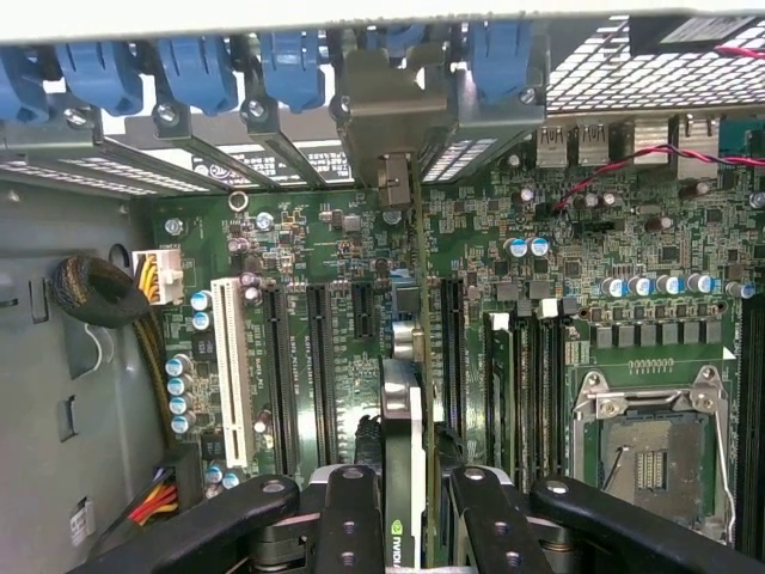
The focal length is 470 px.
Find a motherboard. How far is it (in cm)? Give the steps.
Pixel: (582, 323)
Edge pixels: (184, 292), (740, 355)
Size in pixels = √((740 − 184)² + (355 − 292)²) = 560 px
True size ≈ 26.6 cm
Depth = focal length × true size / size in pixels = 470 × 26.6 / 560 = 22.3 cm
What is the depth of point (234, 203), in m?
0.215
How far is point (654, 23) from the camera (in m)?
0.079
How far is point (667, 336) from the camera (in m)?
0.220
